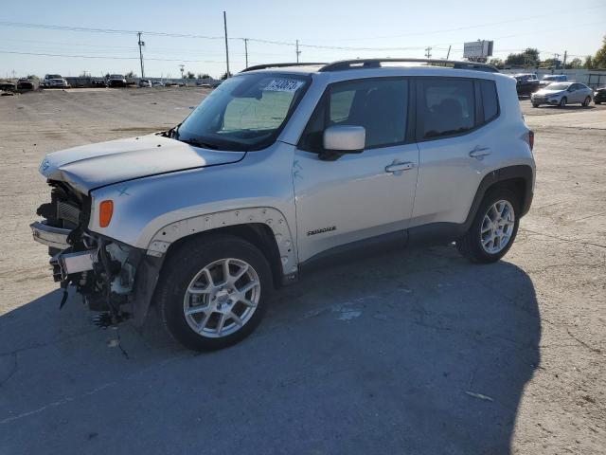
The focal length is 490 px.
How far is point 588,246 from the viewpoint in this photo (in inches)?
217

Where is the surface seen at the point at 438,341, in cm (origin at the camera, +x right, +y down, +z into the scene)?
(99, 83, 357)

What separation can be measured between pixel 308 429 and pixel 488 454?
0.94 m

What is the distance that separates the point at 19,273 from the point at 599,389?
486 centimetres

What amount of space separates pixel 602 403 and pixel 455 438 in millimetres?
1016

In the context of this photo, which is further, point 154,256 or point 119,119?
point 119,119

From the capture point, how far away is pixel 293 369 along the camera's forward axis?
10.6ft

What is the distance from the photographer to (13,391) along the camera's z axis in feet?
9.78

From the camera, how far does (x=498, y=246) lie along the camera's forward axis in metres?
5.10

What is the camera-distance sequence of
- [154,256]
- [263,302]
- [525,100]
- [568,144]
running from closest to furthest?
[154,256]
[263,302]
[568,144]
[525,100]

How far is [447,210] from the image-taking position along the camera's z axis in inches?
177

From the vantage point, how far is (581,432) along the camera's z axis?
2674 millimetres

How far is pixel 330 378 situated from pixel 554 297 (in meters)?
2.40

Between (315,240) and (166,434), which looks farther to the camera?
(315,240)

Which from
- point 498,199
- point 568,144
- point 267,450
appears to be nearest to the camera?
point 267,450

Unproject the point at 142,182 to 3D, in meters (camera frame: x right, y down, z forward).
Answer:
(-0.99, -0.28, 3.00)

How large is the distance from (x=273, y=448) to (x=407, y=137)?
2.67 m

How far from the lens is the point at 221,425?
2701 mm

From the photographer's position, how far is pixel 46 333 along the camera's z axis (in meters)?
3.64

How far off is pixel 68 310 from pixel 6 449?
5.25 feet

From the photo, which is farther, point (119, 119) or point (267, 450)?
point (119, 119)

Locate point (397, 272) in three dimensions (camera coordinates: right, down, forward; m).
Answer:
(0.93, 0.44, 4.80)

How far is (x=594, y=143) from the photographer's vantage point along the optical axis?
14.1m
